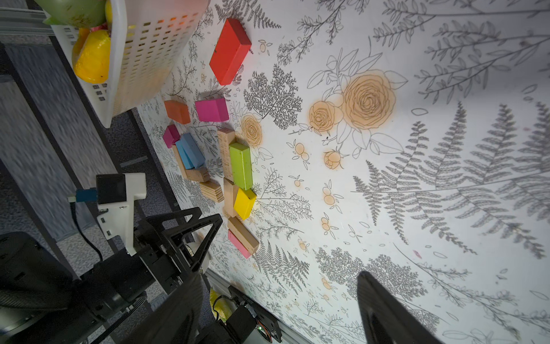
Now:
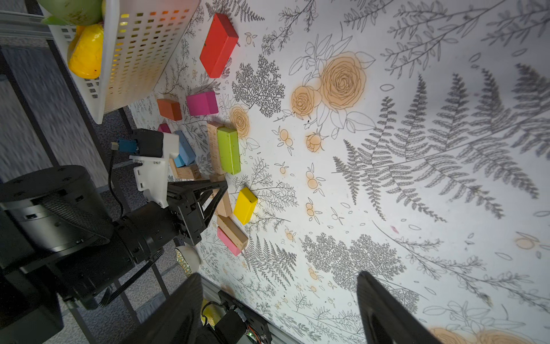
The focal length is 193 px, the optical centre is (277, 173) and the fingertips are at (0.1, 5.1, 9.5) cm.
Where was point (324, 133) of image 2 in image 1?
[344, 152]
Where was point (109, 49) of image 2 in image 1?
[116, 60]
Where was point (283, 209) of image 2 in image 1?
[296, 221]
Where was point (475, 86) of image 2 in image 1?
[526, 120]
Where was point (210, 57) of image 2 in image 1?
[220, 64]
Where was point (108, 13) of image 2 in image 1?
[115, 25]
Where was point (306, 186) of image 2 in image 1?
[322, 201]
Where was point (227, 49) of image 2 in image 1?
[239, 56]
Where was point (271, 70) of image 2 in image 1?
[287, 82]
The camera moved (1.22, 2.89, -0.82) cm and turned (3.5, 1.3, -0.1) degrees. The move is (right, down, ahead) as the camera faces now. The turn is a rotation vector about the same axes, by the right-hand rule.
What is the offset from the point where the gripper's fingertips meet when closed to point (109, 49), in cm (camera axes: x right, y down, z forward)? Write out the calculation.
Match in image 1: (116, 60)
Lens distortion: small
Corrected for the turn = (116, 60) rotated by (-3.5, -1.3, 0.1) degrees = (114, 73)
Disparity in y = 73 - 49 = 24 px
Pixels from centre = 73 - 173 = -100 px
Depth = (focal length * move down - pixels from centre * move ahead) / disparity = (193 * 2.89 - (-100) * (-0.82)) / 24 = (557.77 - 82) / 24 = 475.77 / 24 = 19.8 cm
Right of the camera: about -17.4 cm
Down from the camera: about -11.9 cm
From the fingertips = (right, down, depth) - fingertips = (-17.4, -11.9, 19.8) - (0.1, 5.1, 9.5) = (-17.5, -17.0, 10.3) cm
Between the fingers? no
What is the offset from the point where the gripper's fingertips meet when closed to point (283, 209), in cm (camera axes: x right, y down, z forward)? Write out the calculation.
Match in image 1: (296, 221)
Lens distortion: small, but non-square pixels can throw off triangulation
Estimated depth: about 26.6 cm
Right of the camera: about 0.8 cm
Down from the camera: about 4.7 cm
From the fingertips = (right, down, depth) - fingertips = (0.8, 4.7, 26.6) - (0.1, 5.1, 9.5) = (0.7, -0.4, 17.1) cm
Between the fingers? no
